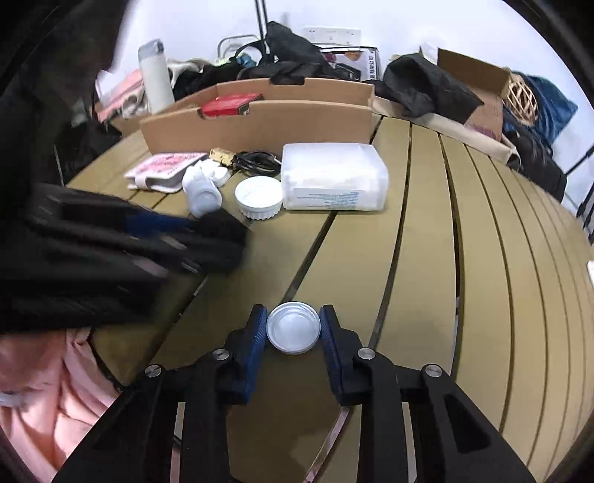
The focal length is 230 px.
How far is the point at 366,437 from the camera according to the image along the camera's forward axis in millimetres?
43

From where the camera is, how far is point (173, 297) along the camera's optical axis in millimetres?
139

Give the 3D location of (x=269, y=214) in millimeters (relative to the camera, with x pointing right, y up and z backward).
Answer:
(-19, 30, -181)

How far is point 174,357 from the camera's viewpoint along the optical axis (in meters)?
0.115

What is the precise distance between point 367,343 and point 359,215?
4.19 inches

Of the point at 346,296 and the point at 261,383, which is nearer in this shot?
the point at 261,383

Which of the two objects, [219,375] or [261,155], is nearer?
[219,375]

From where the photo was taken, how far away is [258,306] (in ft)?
0.392

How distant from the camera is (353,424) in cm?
9.0

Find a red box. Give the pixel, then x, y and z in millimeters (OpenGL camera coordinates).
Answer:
(230, 104), at (-104, 245, -313)

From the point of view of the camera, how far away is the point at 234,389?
64mm

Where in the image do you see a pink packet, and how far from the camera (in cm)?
(163, 167), 22.4 cm

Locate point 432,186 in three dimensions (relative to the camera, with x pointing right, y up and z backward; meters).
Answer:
(0.157, 0.073, -0.215)

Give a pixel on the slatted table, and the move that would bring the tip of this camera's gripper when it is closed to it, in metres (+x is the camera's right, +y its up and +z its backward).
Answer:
[427, 242], offset (0.109, 0.045, -0.036)

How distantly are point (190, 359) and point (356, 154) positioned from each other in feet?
0.640

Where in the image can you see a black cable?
(256, 160)

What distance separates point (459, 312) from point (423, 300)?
0.032 metres

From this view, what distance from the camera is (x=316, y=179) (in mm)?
168

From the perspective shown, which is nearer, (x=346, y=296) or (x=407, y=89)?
(x=346, y=296)

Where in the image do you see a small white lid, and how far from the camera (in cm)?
(293, 327), 12.2 cm

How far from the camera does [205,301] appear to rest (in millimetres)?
140

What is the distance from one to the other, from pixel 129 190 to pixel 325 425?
0.329 meters

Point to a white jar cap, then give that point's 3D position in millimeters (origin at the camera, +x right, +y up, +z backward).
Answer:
[258, 197], at (-28, 43, -178)
